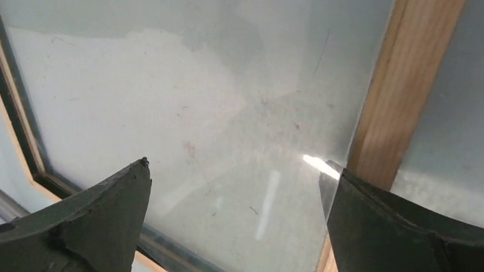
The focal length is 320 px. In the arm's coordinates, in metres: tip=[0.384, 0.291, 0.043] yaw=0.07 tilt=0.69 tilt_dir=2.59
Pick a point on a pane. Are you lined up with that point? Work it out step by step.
Pane: at (196, 52)
Going straight down, the gripper lands at: (265, 139)
Error right in the image ≈ -0.042 m
Error up in the image ≈ 0.039 m
Image right, in the arm's axes = (cos(yaw), sin(yaw)) = (cos(0.07), sin(0.07)) = (0.998, 0.070)
Image up, in the arm's axes = (-sin(yaw), cos(yaw)) = (-0.070, 0.998)
Move = error right × image right + error up × image up = -0.042 × (0.998, 0.070) + 0.039 × (-0.070, 0.998) = (-0.045, 0.036) m
Goal = tip + move = (0.384, 0.291) + (-0.045, 0.036) = (0.339, 0.327) m
Length of the move = √((-0.045)² + 0.036²) = 0.058 m
Lined up (within 0.02 m)? 0.058 ≥ 0.02, so no
